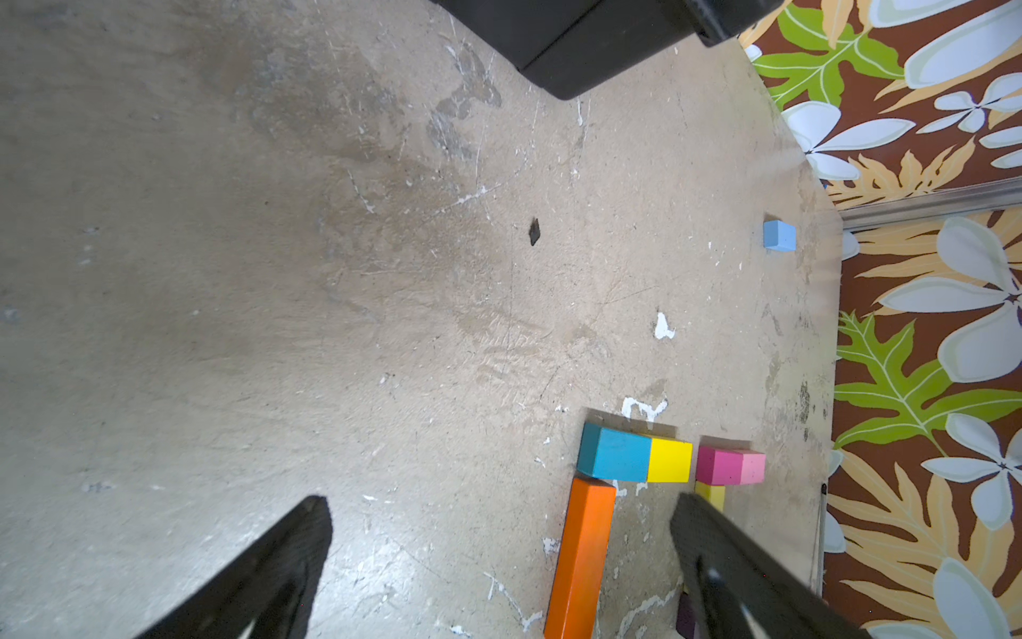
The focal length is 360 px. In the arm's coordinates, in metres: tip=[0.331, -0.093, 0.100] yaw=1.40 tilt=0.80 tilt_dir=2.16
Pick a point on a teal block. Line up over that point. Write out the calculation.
Teal block: at (612, 453)
Where the gripper would land: (394, 438)
Gap right in the image ~ 0.141 m
Gap up in the image ~ -0.029 m
Image right, in the arm's axes = (cos(yaw), sin(yaw)) = (cos(1.40), sin(1.40)) = (0.170, 0.985)
Image up, in the arm's axes = (-sin(yaw), cos(yaw)) = (-0.985, 0.170)
Move = gap right * image right + gap up * image up = 0.141 * (0.170, 0.985) + (-0.029) * (-0.985, 0.170) = (0.053, 0.134) m
Target = tip + move = (0.331, -0.093) + (0.053, 0.134) = (0.384, 0.041) m
Distance to move = sqrt(0.053**2 + 0.134**2) = 0.144 m
Lined up to begin with (within 0.02 m)? 0.144 >= 0.02, so no
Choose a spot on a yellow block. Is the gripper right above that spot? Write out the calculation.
Yellow block: at (668, 453)
Where the gripper would land: (394, 438)
Gap right in the image ~ 0.208 m
Gap up in the image ~ -0.042 m
Image right, in the arm's axes = (cos(yaw), sin(yaw)) = (cos(1.40), sin(1.40)) = (0.170, 0.985)
Image up, in the arm's axes = (-sin(yaw), cos(yaw)) = (-0.985, 0.170)
Move = gap right * image right + gap up * image up = 0.208 * (0.170, 0.985) + (-0.042) * (-0.985, 0.170) = (0.077, 0.198) m
Target = tip + move = (0.331, -0.093) + (0.077, 0.198) = (0.408, 0.105) m
Distance to move = sqrt(0.077**2 + 0.198**2) = 0.212 m
Lined up (within 0.02 m)? 0.212 >= 0.02, so no
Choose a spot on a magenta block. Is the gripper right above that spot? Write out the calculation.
Magenta block: at (725, 467)
Where the gripper would land: (394, 438)
Gap right in the image ~ 0.307 m
Gap up in the image ~ -0.072 m
Image right, in the arm's axes = (cos(yaw), sin(yaw)) = (cos(1.40), sin(1.40)) = (0.170, 0.985)
Image up, in the arm's axes = (-sin(yaw), cos(yaw)) = (-0.985, 0.170)
Move = gap right * image right + gap up * image up = 0.307 * (0.170, 0.985) + (-0.072) * (-0.985, 0.170) = (0.123, 0.290) m
Target = tip + move = (0.331, -0.093) + (0.123, 0.290) = (0.454, 0.197) m
Distance to move = sqrt(0.123**2 + 0.290**2) = 0.315 m
Lined up (within 0.02 m)? 0.315 >= 0.02, so no
